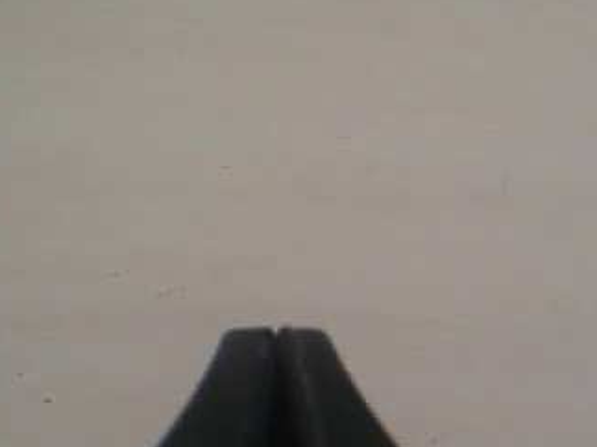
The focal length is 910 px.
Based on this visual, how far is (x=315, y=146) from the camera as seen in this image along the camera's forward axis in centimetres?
46.8

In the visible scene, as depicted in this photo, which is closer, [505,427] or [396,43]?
[505,427]

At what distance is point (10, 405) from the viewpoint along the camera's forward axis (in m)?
0.33

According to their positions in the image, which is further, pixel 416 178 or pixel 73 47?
pixel 73 47

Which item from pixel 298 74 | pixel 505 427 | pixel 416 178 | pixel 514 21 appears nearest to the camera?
pixel 505 427

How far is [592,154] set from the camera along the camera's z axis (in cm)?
48.4

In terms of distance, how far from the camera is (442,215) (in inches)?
17.08

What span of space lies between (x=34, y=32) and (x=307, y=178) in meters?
0.21

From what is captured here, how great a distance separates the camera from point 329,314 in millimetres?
376

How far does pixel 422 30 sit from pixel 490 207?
183 millimetres

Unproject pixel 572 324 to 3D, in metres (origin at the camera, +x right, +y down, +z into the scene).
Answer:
(0.113, 0.041, 0.384)

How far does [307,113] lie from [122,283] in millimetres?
161

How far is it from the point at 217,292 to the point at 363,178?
109mm

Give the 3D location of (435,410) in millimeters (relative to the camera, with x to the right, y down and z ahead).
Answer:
(50, 69, 344)

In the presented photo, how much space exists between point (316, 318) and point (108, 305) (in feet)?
0.28

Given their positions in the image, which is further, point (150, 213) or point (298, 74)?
point (298, 74)

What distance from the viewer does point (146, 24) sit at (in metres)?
0.56

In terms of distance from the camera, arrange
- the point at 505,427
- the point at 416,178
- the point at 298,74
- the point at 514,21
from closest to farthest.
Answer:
the point at 505,427, the point at 416,178, the point at 298,74, the point at 514,21

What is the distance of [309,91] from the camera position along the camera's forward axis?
51.1cm

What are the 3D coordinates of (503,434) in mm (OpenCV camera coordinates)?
(74, 76, 339)

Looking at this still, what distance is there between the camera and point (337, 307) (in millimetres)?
380

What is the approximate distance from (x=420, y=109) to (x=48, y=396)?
265 mm

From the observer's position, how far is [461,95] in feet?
1.71
